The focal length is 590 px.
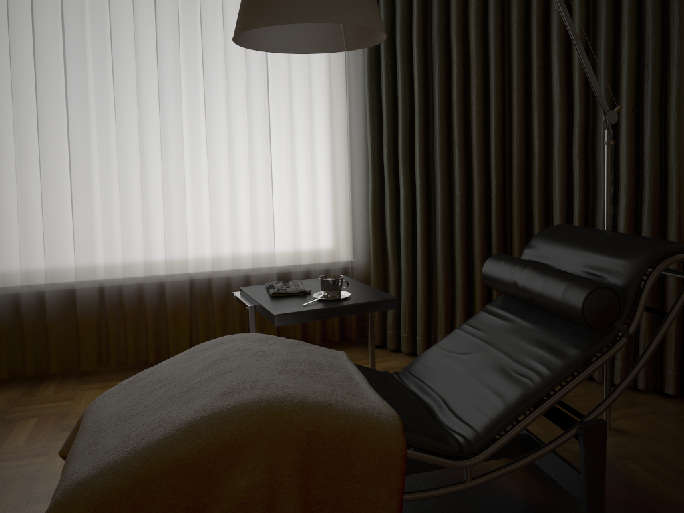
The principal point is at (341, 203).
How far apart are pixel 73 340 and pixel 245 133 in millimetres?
1370

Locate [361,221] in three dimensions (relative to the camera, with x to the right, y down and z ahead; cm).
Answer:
(11, 10, 331)

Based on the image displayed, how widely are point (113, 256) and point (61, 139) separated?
2.07 feet

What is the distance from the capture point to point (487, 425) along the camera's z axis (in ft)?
5.09

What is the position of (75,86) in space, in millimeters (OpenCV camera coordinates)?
(-1299, -569, 2872)

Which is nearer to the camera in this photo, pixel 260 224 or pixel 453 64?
pixel 453 64

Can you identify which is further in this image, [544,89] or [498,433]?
[544,89]

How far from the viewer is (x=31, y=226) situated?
2.88 m

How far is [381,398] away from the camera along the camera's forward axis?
156cm

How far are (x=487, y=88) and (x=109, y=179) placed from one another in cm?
194

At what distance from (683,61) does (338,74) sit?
1642 mm

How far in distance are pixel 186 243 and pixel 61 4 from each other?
131cm

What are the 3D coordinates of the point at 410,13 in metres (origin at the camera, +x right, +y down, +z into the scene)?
(0.35, -0.98, 3.04)

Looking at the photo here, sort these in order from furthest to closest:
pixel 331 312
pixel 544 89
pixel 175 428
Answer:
pixel 544 89, pixel 331 312, pixel 175 428

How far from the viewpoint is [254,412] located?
1.35 m

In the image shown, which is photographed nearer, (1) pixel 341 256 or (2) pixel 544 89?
(2) pixel 544 89

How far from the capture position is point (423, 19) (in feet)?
9.76

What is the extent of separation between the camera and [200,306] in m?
3.12

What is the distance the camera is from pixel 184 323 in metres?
3.08

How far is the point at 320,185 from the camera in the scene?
3.25m

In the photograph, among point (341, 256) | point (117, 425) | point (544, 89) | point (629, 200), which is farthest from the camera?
point (341, 256)

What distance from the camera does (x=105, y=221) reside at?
2.96 metres

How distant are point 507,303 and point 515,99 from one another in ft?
3.83
